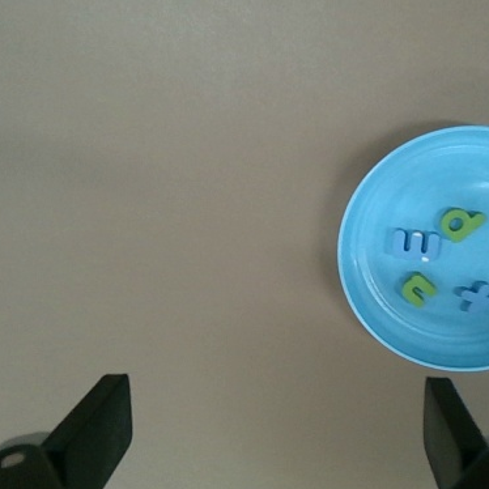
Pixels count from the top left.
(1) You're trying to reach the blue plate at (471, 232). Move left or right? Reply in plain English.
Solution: Hmm, right.
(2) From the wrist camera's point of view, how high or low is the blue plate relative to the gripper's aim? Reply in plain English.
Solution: A correction of 2.6cm up.
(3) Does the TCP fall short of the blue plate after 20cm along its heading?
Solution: yes
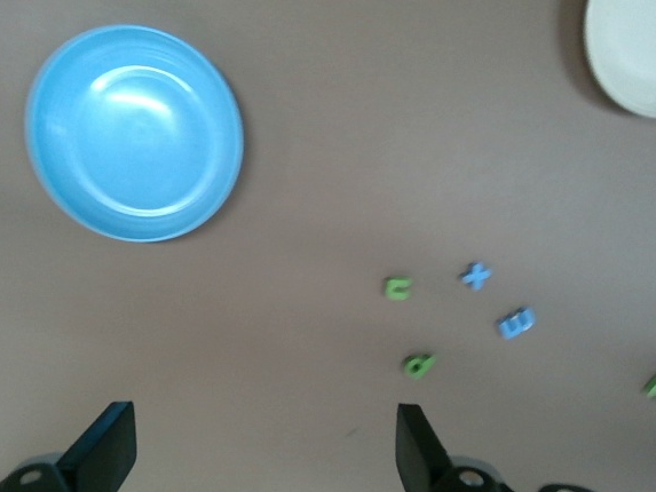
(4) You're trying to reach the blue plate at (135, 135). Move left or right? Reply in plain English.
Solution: Hmm, left.
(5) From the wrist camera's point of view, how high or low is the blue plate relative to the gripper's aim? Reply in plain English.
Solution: A correction of 16.2cm up.
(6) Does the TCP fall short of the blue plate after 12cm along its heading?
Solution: yes
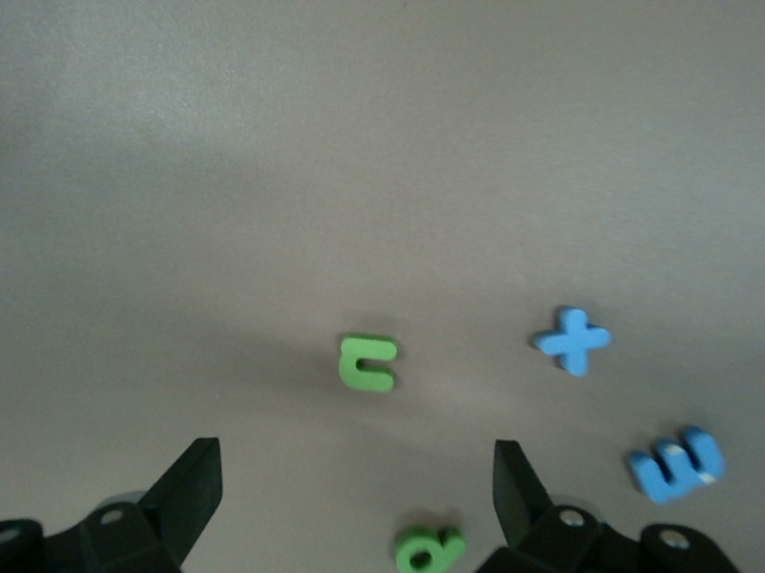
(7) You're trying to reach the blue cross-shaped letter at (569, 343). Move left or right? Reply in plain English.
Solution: Hmm, right.
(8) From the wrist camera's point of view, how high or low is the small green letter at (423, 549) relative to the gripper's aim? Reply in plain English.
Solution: A correction of 6.6cm down.
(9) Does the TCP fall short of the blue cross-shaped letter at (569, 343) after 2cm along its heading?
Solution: yes
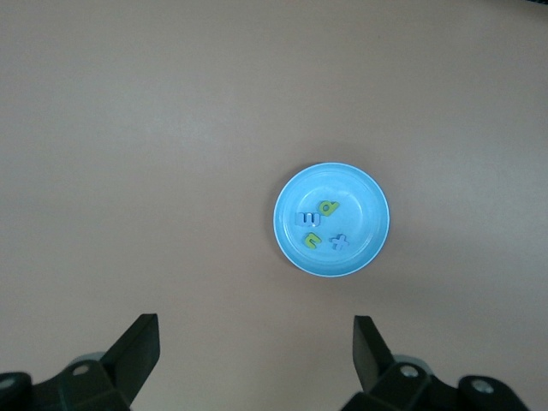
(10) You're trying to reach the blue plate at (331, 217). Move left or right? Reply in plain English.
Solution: Hmm, right.
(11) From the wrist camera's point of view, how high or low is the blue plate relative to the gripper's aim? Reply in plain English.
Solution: A correction of 0.9cm up.
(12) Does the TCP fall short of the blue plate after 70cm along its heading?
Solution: no
